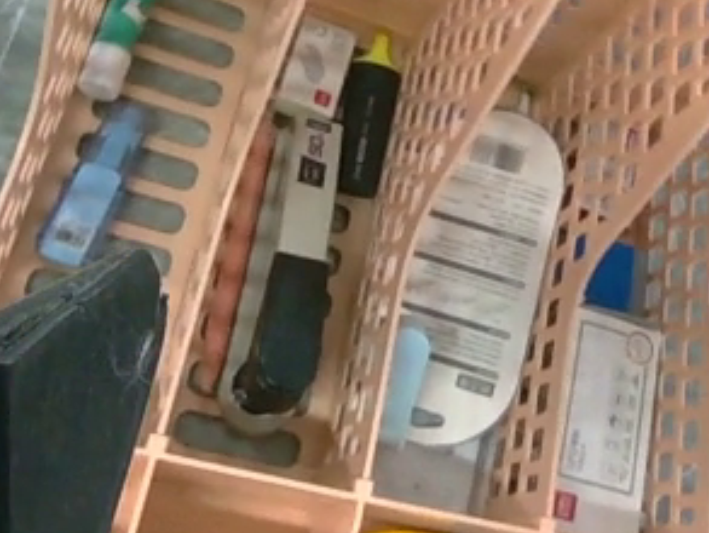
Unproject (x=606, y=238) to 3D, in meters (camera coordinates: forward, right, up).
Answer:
(0.414, 0.112, 0.012)

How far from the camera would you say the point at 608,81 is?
0.45m

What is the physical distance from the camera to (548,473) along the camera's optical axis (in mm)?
408

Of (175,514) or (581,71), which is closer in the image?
(175,514)

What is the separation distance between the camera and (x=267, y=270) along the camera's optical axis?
46.3 centimetres

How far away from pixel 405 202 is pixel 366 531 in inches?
5.67

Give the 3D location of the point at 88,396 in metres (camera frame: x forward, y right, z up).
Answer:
(0.129, -0.033, -0.016)

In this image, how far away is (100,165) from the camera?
18.18 inches

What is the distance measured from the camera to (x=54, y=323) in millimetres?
118

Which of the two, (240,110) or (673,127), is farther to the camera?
(240,110)

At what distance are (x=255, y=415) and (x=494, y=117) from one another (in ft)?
0.61

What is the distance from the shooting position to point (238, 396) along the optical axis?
44.3 centimetres

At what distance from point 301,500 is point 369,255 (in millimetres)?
134

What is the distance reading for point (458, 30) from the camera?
1.426ft

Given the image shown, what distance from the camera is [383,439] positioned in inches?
17.11

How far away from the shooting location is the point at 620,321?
487 mm

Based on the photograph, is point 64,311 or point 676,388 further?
point 676,388

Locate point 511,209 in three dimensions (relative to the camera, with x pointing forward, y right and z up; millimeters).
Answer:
(471, 79, 28)

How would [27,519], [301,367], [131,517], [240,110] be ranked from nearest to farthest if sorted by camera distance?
1. [27,519]
2. [131,517]
3. [301,367]
4. [240,110]

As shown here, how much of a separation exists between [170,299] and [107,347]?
333 mm

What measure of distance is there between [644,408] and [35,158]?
0.31 m

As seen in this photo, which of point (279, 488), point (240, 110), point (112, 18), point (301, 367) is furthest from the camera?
point (112, 18)

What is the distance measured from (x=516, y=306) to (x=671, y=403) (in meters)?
0.09
